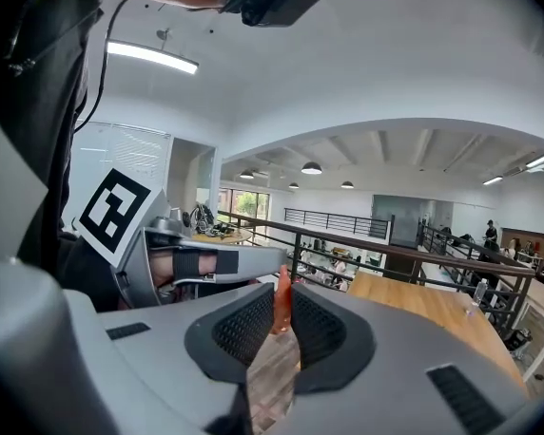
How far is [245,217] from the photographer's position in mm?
2365

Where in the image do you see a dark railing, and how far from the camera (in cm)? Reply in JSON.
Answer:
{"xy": [408, 255], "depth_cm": 84.6}

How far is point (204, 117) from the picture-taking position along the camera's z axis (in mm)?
2323

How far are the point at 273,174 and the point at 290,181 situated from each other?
120.3 cm

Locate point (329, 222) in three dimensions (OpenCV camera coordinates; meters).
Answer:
(2.812, 0.261, 6.675)

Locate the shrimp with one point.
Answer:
[281, 297]

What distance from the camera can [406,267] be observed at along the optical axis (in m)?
3.447

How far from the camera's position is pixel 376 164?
4937 mm

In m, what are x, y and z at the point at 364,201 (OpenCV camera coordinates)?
(4.039, -0.688, 5.514)

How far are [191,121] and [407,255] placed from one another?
11.757ft

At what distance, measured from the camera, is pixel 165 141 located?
1987mm

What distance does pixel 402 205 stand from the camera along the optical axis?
4.557m

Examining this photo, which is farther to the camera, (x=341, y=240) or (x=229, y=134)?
(x=229, y=134)

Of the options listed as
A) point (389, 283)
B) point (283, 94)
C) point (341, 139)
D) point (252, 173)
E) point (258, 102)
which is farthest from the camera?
point (252, 173)

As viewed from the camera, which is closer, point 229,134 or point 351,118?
point 351,118

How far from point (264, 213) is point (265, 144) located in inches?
240.95

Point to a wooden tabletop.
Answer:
(426, 309)

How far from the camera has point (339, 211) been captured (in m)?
6.337

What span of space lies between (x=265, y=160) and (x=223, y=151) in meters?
3.668

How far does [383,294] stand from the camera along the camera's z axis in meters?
0.692
